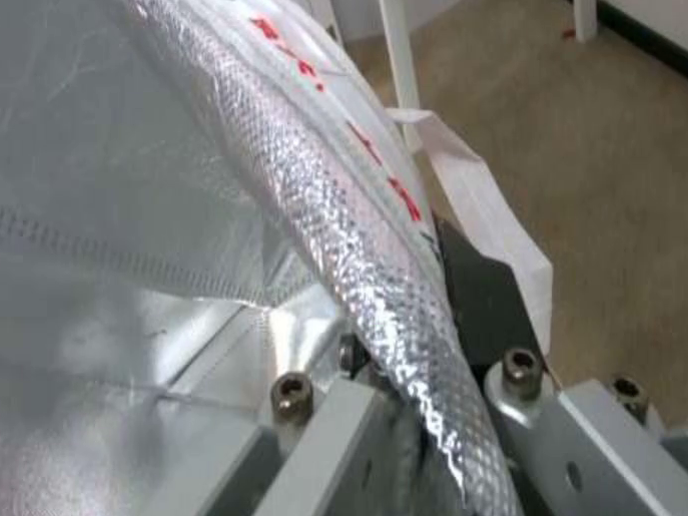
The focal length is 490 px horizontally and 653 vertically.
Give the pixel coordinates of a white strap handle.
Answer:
(489,214)

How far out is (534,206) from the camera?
3.310 ft

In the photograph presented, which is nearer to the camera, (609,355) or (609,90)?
(609,355)

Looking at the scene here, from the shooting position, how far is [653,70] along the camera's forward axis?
3.534 feet

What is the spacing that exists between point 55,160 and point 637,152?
1.08 metres

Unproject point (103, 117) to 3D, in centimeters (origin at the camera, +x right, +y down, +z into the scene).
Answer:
(-9.8, -4.3, 20.5)

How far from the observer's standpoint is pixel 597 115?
3.520 feet

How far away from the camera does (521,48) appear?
1304 millimetres

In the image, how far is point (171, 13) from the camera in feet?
0.41

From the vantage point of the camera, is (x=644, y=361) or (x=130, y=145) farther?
(x=644, y=361)

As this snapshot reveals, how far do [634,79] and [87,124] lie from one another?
121.9cm

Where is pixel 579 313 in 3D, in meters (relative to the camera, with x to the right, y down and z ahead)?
(0.425, 0.076, 0.846)

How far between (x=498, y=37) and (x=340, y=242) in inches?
56.28

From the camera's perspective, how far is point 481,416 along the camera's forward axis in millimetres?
89

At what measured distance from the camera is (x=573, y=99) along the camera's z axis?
1125 mm

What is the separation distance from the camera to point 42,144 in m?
0.20

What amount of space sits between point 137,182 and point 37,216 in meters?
0.04

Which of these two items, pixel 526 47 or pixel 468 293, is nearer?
pixel 468 293
